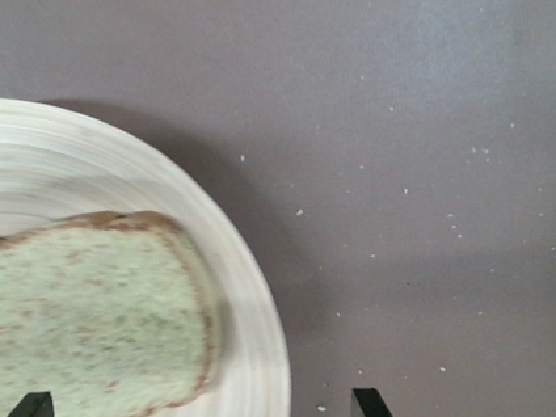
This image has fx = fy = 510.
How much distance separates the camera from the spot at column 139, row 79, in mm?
I'd estimate 262 millimetres.
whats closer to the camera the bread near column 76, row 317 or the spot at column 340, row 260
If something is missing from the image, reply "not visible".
I'd say the bread near column 76, row 317.
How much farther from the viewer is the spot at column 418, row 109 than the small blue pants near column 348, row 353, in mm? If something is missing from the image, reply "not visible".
not visible
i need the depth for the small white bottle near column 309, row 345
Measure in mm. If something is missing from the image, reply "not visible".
not visible
